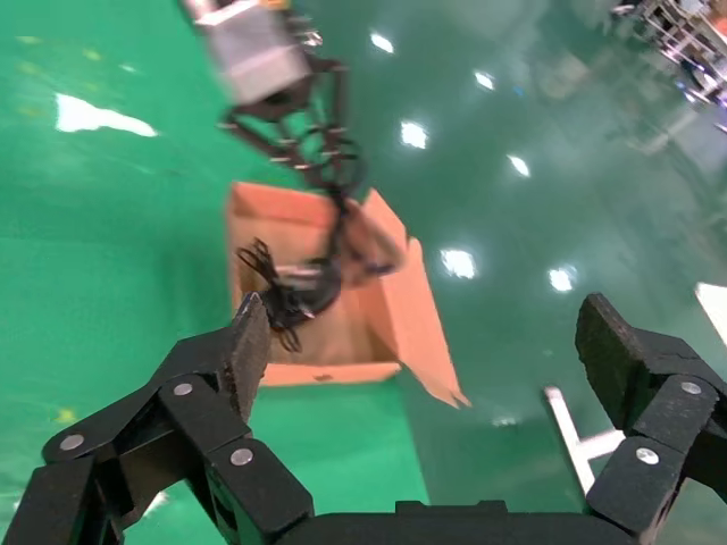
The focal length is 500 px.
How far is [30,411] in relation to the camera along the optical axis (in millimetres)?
615

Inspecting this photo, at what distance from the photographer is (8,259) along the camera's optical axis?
2.265ft

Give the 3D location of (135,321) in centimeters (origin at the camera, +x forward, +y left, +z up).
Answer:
(73.2, 32.8, -7.2)

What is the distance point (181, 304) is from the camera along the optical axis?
779 millimetres

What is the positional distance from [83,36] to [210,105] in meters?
0.252

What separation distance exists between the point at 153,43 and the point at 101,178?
0.402 metres

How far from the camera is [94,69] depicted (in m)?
0.944

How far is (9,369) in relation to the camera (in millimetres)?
627

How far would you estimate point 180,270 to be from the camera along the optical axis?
2.660 feet

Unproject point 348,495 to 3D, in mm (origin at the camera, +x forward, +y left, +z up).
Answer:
(728, 22, -330)

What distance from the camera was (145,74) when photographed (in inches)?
39.54

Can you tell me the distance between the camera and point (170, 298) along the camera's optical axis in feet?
2.554

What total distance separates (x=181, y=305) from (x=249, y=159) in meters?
0.377

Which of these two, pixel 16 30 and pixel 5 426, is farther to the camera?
pixel 16 30

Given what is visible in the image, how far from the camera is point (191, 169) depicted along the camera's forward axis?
0.934 m

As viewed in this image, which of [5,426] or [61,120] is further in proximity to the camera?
[61,120]

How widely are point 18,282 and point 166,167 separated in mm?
320

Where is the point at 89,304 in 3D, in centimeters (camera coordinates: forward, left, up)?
(71.2, 38.4, -4.6)

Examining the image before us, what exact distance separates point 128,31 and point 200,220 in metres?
0.480

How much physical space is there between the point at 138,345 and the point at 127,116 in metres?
0.455

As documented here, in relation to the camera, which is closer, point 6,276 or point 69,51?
point 6,276
